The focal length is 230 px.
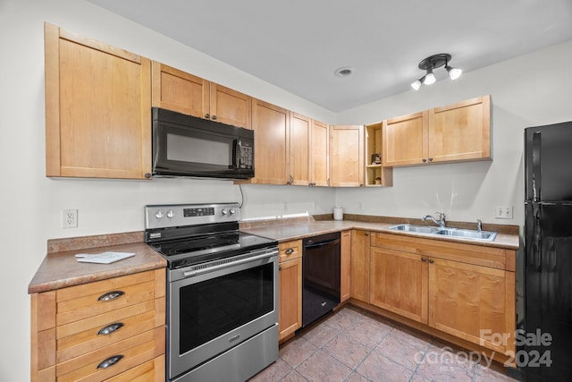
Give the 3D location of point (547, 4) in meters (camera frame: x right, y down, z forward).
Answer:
(1.76, -1.25, 1.57)

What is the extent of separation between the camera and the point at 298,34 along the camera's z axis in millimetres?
1877

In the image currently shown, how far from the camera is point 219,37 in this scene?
1.94 meters

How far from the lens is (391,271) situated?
7.88 ft

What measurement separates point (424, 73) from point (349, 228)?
72.3 inches

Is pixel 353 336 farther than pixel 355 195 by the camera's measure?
No

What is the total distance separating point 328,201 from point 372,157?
0.90 meters

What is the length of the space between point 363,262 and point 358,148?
1438 mm

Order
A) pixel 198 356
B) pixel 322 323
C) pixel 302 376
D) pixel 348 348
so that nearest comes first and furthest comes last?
1. pixel 198 356
2. pixel 302 376
3. pixel 348 348
4. pixel 322 323

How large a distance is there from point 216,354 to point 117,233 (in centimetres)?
110

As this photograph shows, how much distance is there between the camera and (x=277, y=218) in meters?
2.82

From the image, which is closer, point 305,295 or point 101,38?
point 101,38

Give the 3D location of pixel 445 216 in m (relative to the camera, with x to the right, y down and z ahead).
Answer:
(1.78, 0.28, 2.60)

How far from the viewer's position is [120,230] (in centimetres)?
172

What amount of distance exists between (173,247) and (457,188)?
9.29ft

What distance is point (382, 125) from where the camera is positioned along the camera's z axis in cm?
292

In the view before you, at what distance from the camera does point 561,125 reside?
1.48 m

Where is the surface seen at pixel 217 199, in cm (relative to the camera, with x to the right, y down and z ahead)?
(-67, 8, 227)

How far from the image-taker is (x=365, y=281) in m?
2.60

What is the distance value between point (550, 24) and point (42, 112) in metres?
3.62

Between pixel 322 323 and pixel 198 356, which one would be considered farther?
pixel 322 323

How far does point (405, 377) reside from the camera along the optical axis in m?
1.70

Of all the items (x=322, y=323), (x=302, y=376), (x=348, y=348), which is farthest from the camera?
(x=322, y=323)
